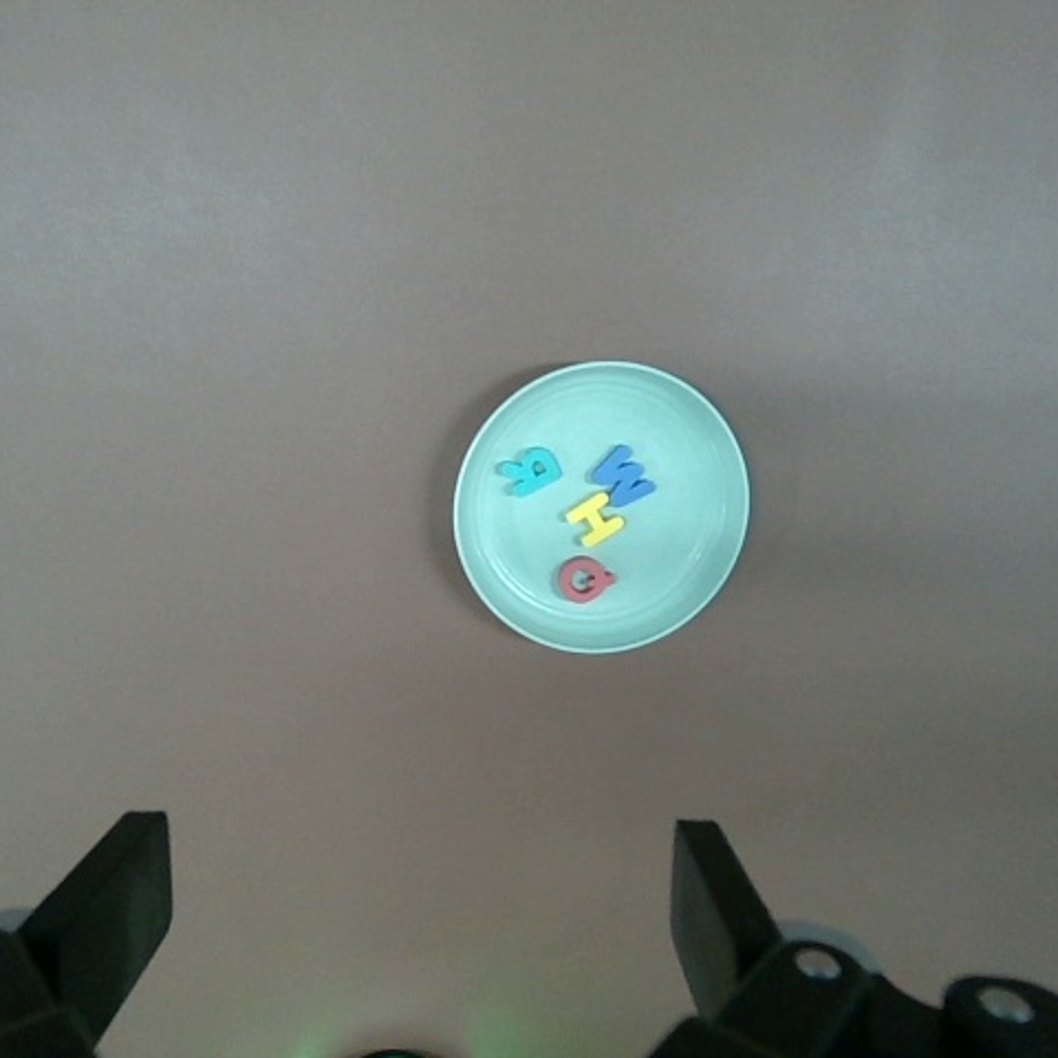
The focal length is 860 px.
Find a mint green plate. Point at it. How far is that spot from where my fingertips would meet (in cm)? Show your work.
Where the fingertips would meet: pixel (425, 861), depth: about 16.4 cm
Mint green plate: pixel (671, 560), depth: about 60.4 cm
Forward = object depth - fingertip depth = 60.4 - 16.4 = 44.0 cm
Right of the fingertips: about 14.6 cm
Down from the fingertips: about -4.6 cm
Straight-line distance = sqrt(forward^2 + right^2 + down^2) = sqrt(44.0^2 + 14.6^2 + (-4.6)^2) = 46.6 cm
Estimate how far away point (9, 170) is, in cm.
51.6
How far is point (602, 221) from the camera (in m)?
0.547
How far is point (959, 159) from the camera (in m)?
0.552
